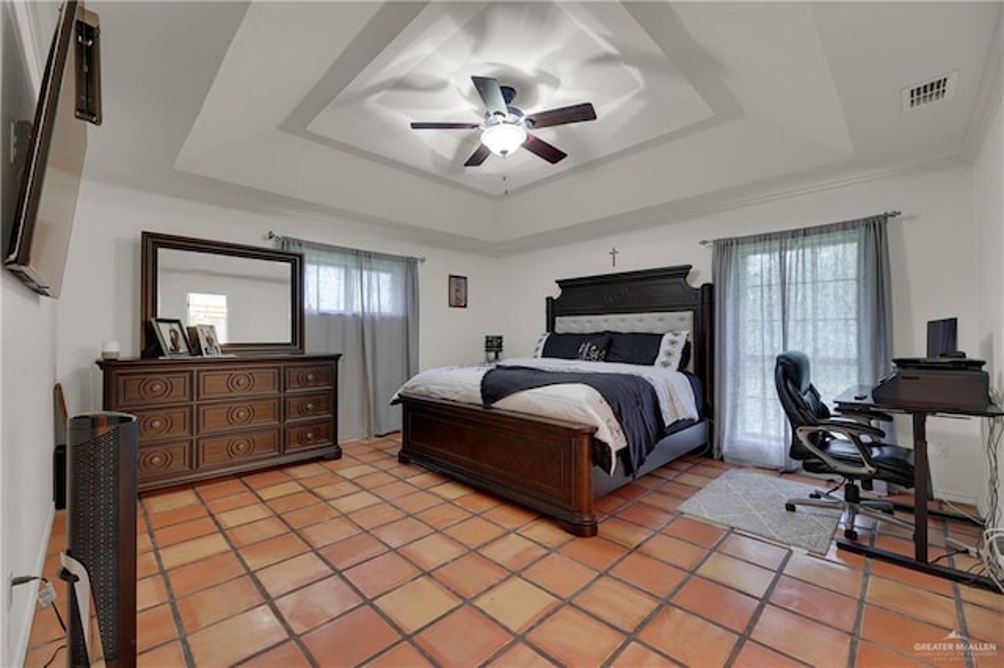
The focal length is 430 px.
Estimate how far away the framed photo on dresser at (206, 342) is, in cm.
358.6
